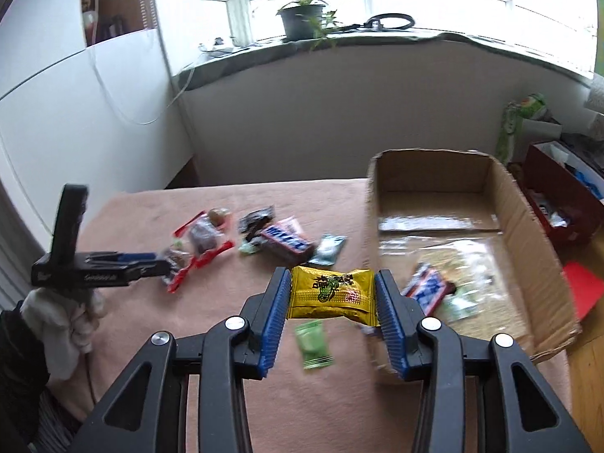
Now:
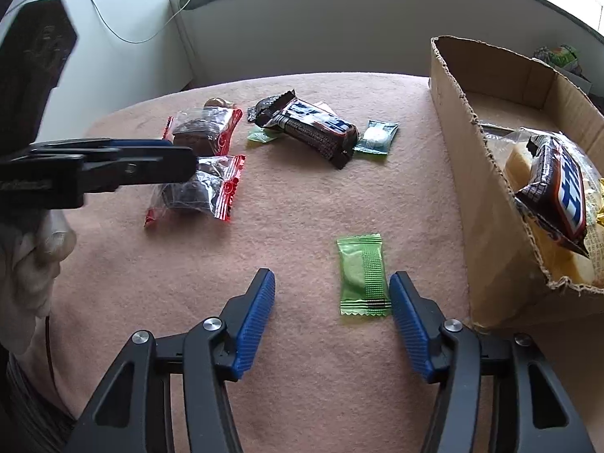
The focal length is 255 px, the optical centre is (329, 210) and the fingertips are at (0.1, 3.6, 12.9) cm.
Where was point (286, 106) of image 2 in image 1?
[265, 228]
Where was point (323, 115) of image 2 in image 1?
[289, 237]
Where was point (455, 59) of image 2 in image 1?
[398, 168]
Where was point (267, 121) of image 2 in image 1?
[252, 239]
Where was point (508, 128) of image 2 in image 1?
[438, 226]
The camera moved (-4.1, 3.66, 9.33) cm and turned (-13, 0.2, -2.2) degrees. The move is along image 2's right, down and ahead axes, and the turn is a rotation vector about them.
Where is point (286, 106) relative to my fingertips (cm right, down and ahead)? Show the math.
In image 1: (265, 228)
Lens distortion: too large to triangulate
Estimated depth ≈ 18.9 cm
Right of the camera ≈ -3.4 cm
Down from the camera ≈ -8.3 cm
From the fingertips = (right, down, depth) - fingertips = (-3.4, -8.3, 18.9) - (0.1, 3.6, 12.9) = (-3.5, -11.9, 6.0) cm
Would closing now pinch that exact spot? no
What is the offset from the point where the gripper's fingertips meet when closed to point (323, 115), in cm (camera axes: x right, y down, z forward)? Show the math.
In image 1: (289, 237)
Lens distortion: too large to triangulate
Estimated depth ≈ 18.3 cm
Right of the camera ≈ -0.5 cm
Down from the camera ≈ -7.2 cm
From the fingertips = (right, down, depth) - fingertips = (-0.5, -7.2, 18.3) - (0.1, 3.6, 12.9) = (-0.6, -10.8, 5.4) cm
Would closing now pinch that exact spot? no
